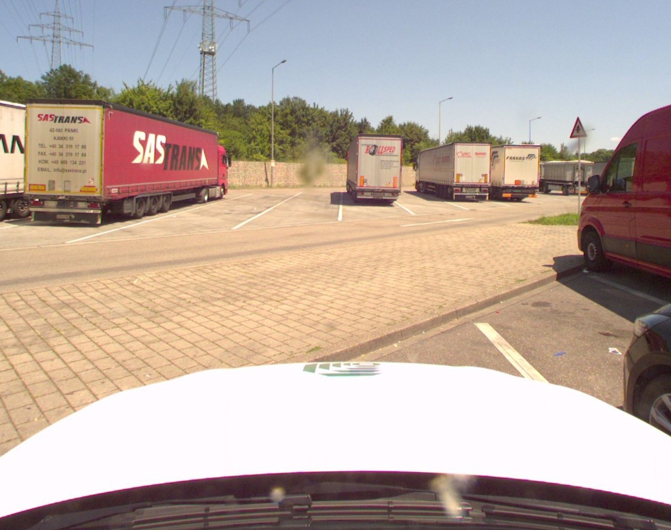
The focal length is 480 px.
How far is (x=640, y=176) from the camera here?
21.3ft

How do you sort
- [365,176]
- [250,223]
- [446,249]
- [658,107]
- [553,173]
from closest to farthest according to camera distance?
1. [658,107]
2. [446,249]
3. [250,223]
4. [365,176]
5. [553,173]

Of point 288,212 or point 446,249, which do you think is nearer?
point 446,249

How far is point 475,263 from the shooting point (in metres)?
8.25

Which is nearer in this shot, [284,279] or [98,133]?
[284,279]

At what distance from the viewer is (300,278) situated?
696 centimetres

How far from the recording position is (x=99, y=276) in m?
7.56

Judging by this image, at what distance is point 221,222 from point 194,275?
10701 mm

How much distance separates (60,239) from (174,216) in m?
6.55

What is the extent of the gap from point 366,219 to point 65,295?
14587mm

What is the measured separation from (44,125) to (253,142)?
35.9 meters

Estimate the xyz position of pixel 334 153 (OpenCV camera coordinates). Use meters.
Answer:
(-0.14, -13.35, 56.44)

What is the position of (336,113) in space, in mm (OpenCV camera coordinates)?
(175, -19081, 58415)

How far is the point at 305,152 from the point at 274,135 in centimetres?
464

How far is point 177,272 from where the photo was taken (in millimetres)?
7235

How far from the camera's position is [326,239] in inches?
490

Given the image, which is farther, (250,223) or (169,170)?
(169,170)

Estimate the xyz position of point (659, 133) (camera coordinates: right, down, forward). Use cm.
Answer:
(425, -170, 604)

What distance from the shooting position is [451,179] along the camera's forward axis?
31.7 metres

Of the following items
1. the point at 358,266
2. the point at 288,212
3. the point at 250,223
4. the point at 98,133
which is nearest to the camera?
the point at 358,266

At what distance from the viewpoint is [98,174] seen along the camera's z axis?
569 inches

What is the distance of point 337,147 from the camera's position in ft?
189

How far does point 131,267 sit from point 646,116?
8.46 m
